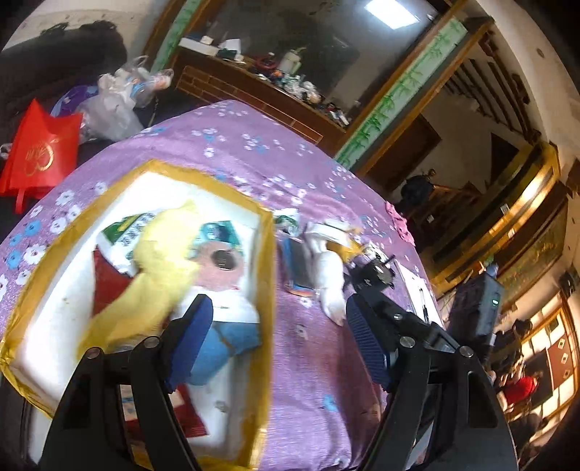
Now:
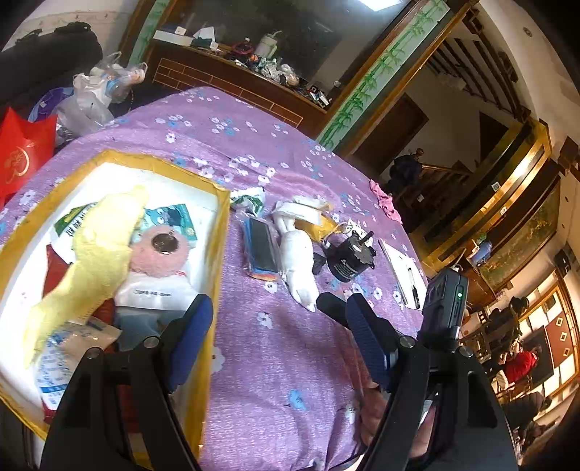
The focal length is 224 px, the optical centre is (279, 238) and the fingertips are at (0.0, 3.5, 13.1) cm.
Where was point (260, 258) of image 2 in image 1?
[300, 276]
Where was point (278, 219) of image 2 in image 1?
[311, 240]
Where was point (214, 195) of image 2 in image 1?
[257, 214]
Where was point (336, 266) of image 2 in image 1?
[359, 285]
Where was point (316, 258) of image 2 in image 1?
[345, 277]
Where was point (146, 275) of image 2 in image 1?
[203, 288]
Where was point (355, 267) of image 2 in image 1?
[376, 286]
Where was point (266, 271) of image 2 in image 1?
[303, 288]
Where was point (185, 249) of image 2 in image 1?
[241, 266]
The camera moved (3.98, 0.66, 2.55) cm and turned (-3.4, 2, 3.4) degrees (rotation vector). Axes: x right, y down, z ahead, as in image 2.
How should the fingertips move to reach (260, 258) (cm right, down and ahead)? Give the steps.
Match in image 1: (300, 276)
Lens distortion: small
Corrected for the turn = (300, 276) rotated by (3.4, -2, -3.4) degrees = (294, 261)
Shift in x = 294 - 260 = 34 px
Pixels from centre = 294 - 279 = 15 px
Depth = (focal length × move right - pixels from centre × move ahead) / shift = (224 × 3.98 - 15 × 2.55) / 34 = (891.52 - 38.25) / 34 = 853.27 / 34 = 25.1 cm
Right of the camera = (x - centre x) × depth / focal length = (260 - 279) × 25.1 / 224 = -2.1 cm
Down from the camera = (y - centre y) × depth / focal length = (258 - 238) × 25.1 / 224 = 2.2 cm
Offset = (right, down, depth) - fingertips = (-2.1, 2.2, 25.1) - (0.0, 3.5, 13.1) = (-2.1, -1.3, 12.0) cm
Between the fingers? no
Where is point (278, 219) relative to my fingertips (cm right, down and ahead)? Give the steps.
Match in image 1: (311, 240)
Lens distortion: small
Corrected for the turn = (311, 240) rotated by (3.4, -2, -3.4) degrees = (303, 225)
Shift in x = 303 - 278 = 25 px
Pixels from centre = 303 - 279 = 24 px
Depth = (focal length × move right - pixels from centre × move ahead) / shift = (224 × 3.98 - 24 × 2.55) / 25 = (891.52 - 61.2) / 25 = 830.32 / 25 = 33.2 cm
Right of the camera = (x - centre x) × depth / focal length = (278 - 279) × 33.2 / 224 = -0.1 cm
Down from the camera = (y - centre y) × depth / focal length = (219 - 238) × 33.2 / 224 = -2.8 cm
Offset = (right, down, depth) - fingertips = (-0.1, -2.8, 33.2) - (0.0, 3.5, 13.1) = (-0.1, -6.3, 20.1) cm
Between the fingers? no
